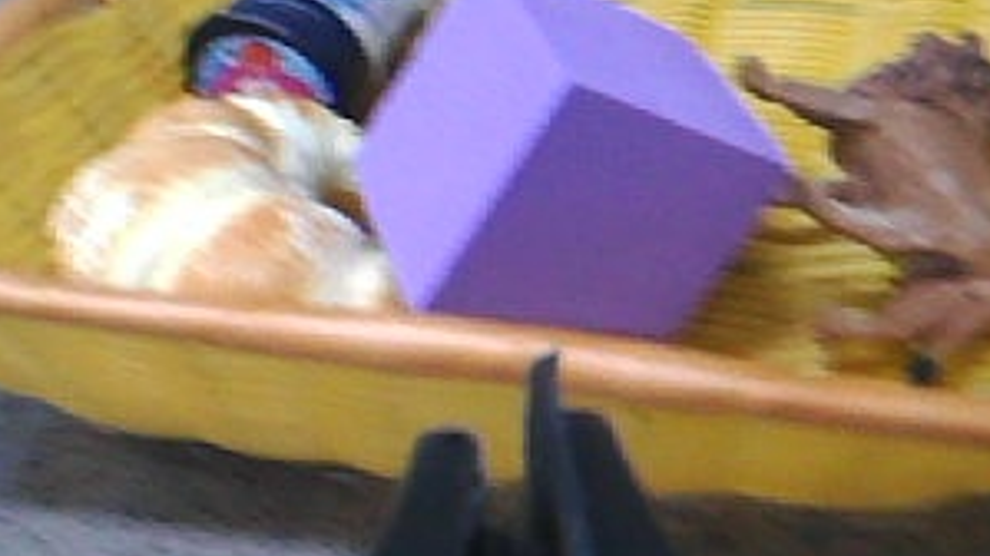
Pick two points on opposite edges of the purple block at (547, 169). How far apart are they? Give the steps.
Actual size ≈ 8.1 cm
Edges: (401, 74), (717, 280)
Apparent size = √((717 − 401)² + (280 − 74)²) = 377 px
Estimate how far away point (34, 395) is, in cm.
34.1
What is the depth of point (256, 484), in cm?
34.4
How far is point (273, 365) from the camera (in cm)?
29.2
